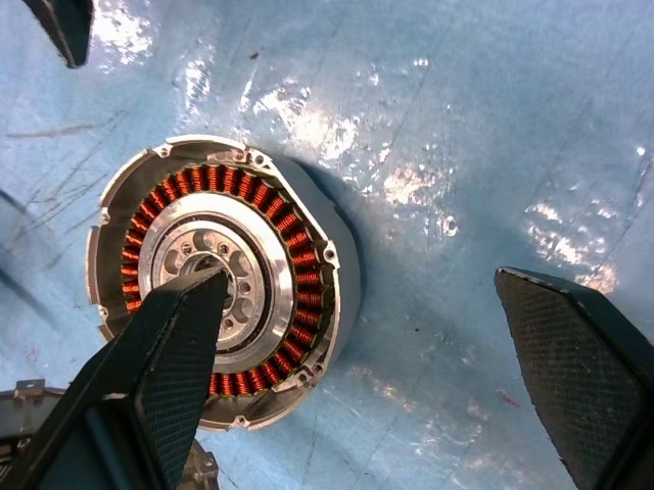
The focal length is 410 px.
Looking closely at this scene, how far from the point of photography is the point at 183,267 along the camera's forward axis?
0.442ft

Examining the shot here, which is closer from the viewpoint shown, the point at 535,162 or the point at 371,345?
the point at 535,162

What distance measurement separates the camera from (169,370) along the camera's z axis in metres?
0.07

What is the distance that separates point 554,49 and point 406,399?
12.0cm

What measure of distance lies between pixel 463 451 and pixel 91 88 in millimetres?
213

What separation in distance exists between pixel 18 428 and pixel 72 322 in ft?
0.31

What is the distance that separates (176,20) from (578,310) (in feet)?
0.56

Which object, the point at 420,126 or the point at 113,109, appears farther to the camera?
the point at 113,109

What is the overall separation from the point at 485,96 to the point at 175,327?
10.9cm

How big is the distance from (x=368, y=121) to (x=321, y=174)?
0.02 meters

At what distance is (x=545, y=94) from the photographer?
11.6 centimetres

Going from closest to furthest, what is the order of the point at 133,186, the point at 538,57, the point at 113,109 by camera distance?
the point at 538,57 < the point at 133,186 < the point at 113,109

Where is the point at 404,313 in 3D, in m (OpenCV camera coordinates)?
(0.027, 0.023, 0.139)

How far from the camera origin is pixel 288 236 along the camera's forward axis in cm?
12.4

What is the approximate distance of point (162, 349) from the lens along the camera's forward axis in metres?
0.07

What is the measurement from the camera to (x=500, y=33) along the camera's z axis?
11.8cm

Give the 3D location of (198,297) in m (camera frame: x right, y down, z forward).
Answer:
(-0.027, 0.011, 0.086)

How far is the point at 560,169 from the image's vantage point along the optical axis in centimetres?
11.6

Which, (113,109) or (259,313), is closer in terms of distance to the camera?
(259,313)

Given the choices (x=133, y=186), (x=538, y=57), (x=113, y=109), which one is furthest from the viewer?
(x=113, y=109)

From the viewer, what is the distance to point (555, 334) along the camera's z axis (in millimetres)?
78

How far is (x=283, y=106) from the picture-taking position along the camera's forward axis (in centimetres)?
14.6

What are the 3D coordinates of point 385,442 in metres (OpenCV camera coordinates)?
(0.022, 0.072, 0.146)
